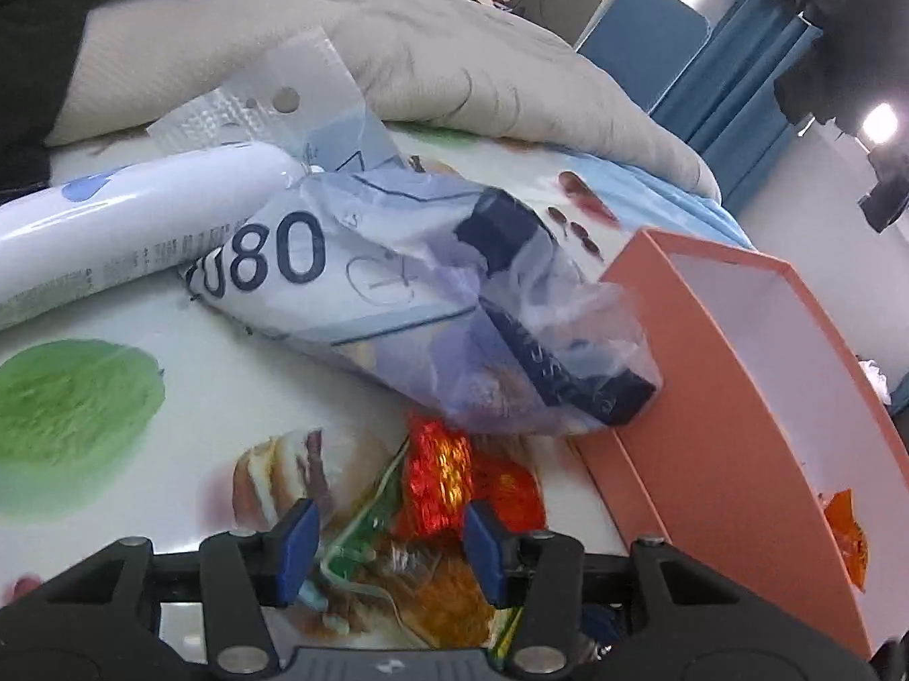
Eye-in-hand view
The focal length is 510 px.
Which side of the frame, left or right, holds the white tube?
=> left
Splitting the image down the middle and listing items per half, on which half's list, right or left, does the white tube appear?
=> left
